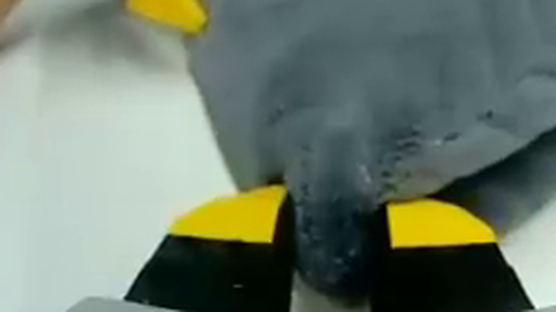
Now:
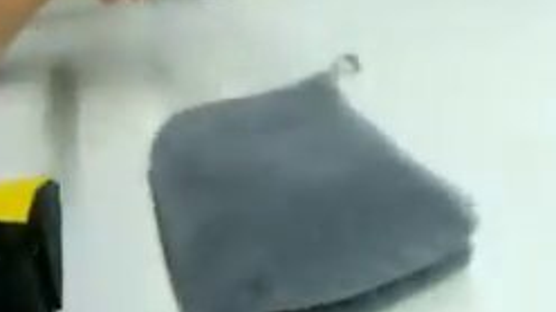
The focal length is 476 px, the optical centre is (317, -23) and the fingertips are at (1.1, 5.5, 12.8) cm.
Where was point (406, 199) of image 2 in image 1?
out of view
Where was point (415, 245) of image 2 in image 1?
out of view
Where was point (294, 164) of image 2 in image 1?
out of view
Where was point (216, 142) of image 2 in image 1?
out of view
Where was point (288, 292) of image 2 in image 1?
[448, 137]
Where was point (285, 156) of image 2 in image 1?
out of view
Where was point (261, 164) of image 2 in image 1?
out of view
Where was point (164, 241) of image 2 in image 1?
[218, 133]
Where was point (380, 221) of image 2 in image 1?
out of view
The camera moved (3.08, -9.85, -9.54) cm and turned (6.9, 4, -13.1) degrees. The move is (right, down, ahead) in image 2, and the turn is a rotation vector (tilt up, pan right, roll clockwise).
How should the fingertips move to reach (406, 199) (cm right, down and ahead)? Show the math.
Match in image 1: out of view, so can't triangulate
Estimated depth ≈ 24.4 cm
Right of the camera ≈ 4.9 cm
Down from the camera ≈ 12.5 cm
From the fingertips = (right, down, depth) - fingertips = (4.9, 12.5, 24.4) - (1.1, 5.5, 12.8) = (3.8, 7.0, 11.6) cm
Is that point where the fingertips would close? no
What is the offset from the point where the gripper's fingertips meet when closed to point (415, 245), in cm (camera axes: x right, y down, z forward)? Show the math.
Match in image 1: out of view, so can't triangulate
Estimated depth ≈ 22.2 cm
Right of the camera ≈ 5.2 cm
Down from the camera ≈ 14.3 cm
From the fingertips = (right, down, depth) - fingertips = (5.2, 14.3, 22.2) - (1.1, 5.5, 12.8) = (4.1, 8.8, 9.4) cm
Is that point where the fingertips would close? no
